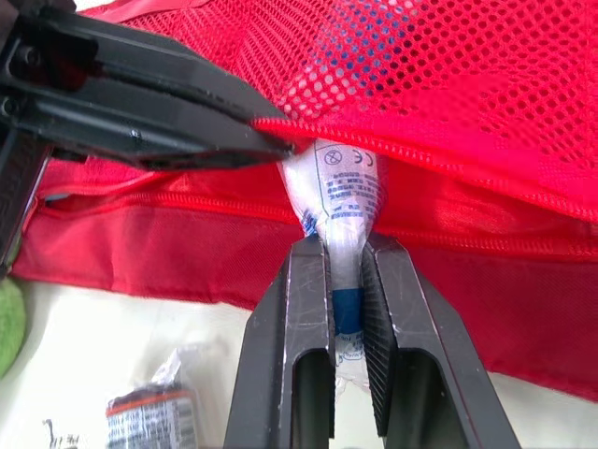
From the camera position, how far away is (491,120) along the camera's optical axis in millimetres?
102

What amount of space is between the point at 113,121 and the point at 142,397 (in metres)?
0.11

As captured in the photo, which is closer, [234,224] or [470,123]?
[470,123]

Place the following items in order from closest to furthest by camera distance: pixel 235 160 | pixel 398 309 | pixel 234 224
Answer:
pixel 398 309, pixel 235 160, pixel 234 224

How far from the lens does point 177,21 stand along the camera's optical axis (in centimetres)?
17.7

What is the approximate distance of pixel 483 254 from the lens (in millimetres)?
112

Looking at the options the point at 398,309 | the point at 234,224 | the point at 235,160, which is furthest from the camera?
the point at 234,224

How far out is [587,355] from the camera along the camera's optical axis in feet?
0.34

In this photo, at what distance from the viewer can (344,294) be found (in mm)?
81

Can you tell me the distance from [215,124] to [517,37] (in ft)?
0.31

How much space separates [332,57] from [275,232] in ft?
0.22

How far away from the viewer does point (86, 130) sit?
9.1cm

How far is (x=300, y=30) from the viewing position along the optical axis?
0.413ft

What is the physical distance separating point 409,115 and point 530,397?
90mm

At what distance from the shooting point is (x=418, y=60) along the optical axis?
0.360 feet

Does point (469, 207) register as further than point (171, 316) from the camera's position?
No

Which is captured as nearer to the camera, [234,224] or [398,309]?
[398,309]

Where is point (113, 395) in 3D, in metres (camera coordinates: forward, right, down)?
(0.160, -0.081, 0.076)

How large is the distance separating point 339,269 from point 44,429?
17.7 centimetres

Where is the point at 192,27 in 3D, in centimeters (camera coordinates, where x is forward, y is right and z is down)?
(17.0, -4.9, -9.2)

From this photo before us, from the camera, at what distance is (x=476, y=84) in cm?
10.6

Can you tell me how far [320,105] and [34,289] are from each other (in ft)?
0.64

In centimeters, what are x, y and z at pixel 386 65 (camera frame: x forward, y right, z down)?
(11.0, 2.7, -4.8)
